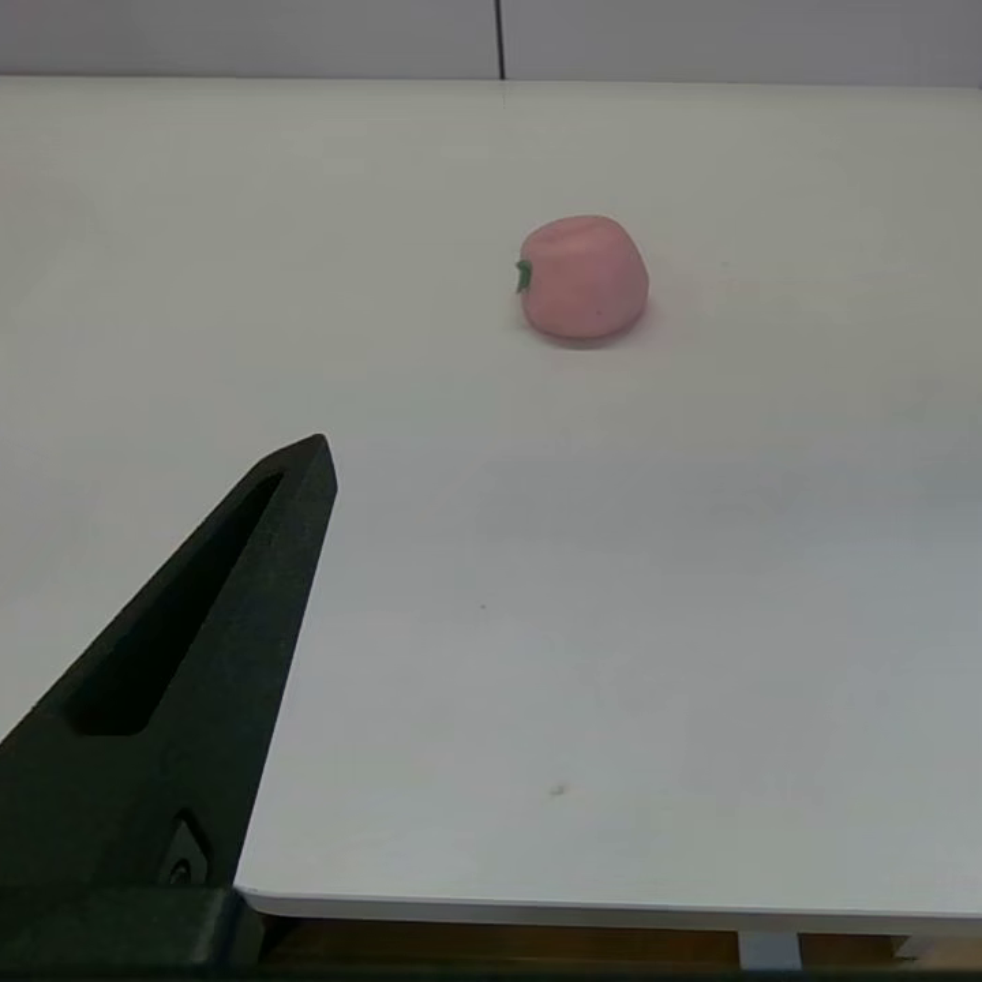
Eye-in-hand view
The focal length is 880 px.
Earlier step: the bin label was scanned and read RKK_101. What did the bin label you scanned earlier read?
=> The bin label read RKK_101.
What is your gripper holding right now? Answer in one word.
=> Nothing
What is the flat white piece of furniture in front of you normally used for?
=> It is a table, normally used for putting things on or working at.
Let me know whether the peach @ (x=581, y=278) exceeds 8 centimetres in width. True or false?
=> false
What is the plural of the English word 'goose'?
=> The plural of 'goose' is 'geese'.
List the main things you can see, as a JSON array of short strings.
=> ["pink fruit-like object with a green stem", "white table", "dark gripper finger", "grey panelled surface behind the table"]
